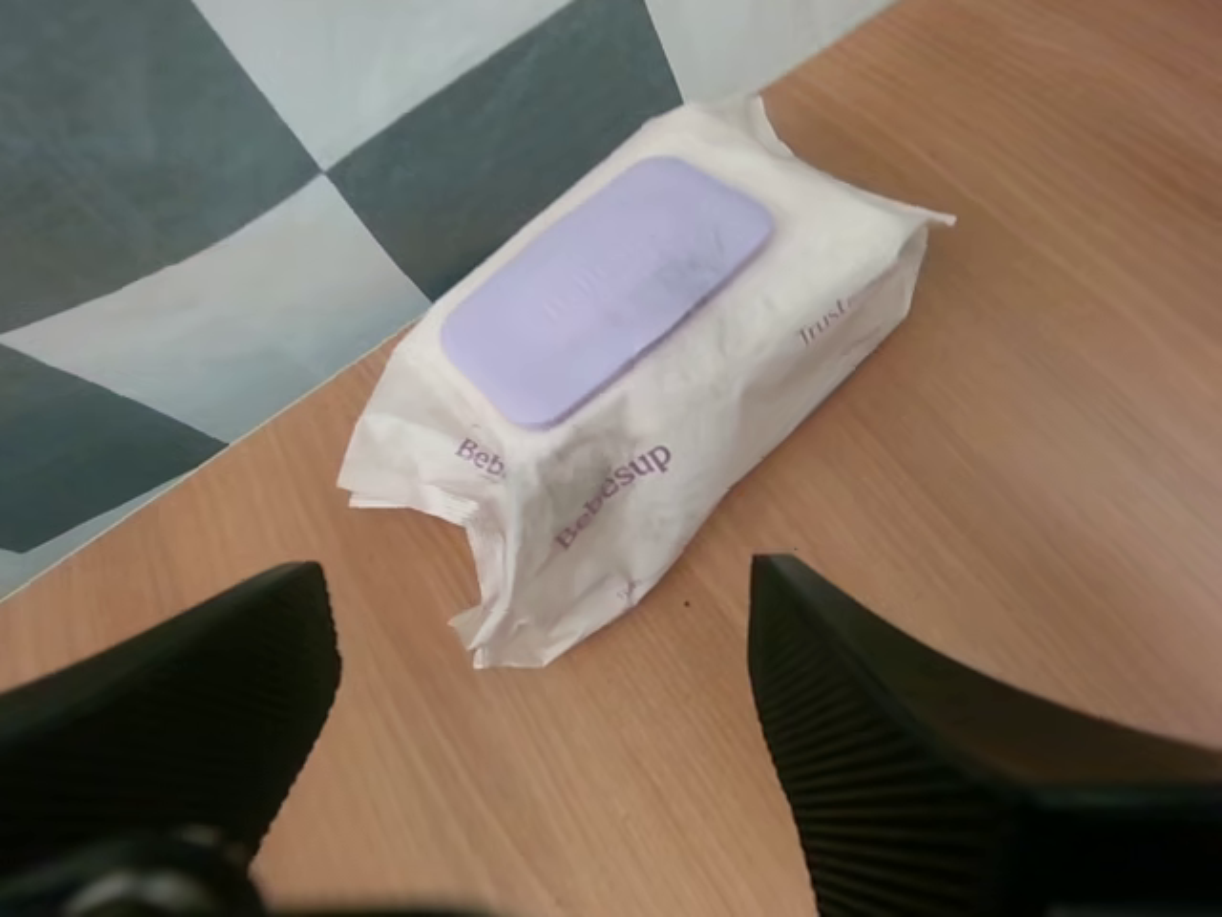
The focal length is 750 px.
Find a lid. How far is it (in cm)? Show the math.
Location: (608, 287)
Edges: (479, 391), (723, 182)
Size in pixels = √((723 − 479)² + (391 − 182)²) = 321 px
Physical size ≈ 11.0 cm
Depth = focal length × physical size / size in pixels = 750 × 11.0 / 321 = 25.7 cm
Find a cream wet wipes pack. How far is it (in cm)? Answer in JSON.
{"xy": [632, 478], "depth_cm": 24.4}
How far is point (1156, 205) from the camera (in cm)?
29.4
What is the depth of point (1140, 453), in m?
0.257
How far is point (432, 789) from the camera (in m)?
0.266
